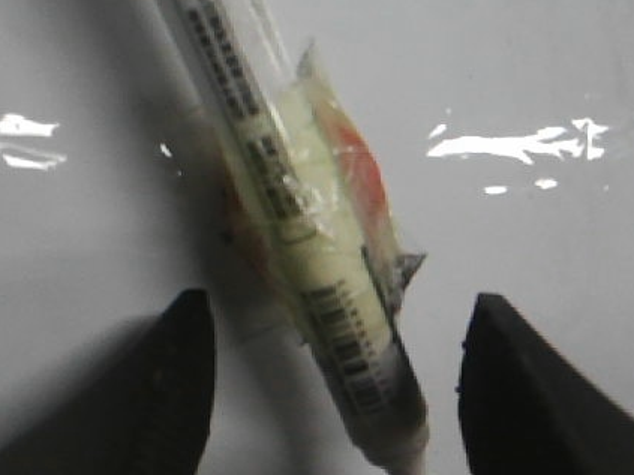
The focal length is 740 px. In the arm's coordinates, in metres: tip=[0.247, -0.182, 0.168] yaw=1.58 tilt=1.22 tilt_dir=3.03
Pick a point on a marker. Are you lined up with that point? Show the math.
Marker: at (282, 132)
Going straight down, the gripper lands at: (327, 366)
Offset right in the picture ≈ -0.018 m
Offset up in the picture ≈ 0.022 m
Picture right, in the arm's axes = (cos(yaw), sin(yaw)) = (cos(1.58), sin(1.58)) = (-0.009, 1.000)
Picture up, in the arm's axes = (-sin(yaw), cos(yaw)) = (-1.000, -0.009)
Move = offset right * picture right + offset up * picture up = -0.018 * (-0.009, 1.000) + 0.022 * (-1.000, -0.009) = (-0.022, -0.018) m
Goal = tip + move = (0.247, -0.182) + (-0.022, -0.018) = (0.225, -0.200) m
Distance to move = sqrt((-0.022)^2 + (-0.018)^2) = 0.028 m
Lined up (within 0.02 m)? 0.028 >= 0.02, so no
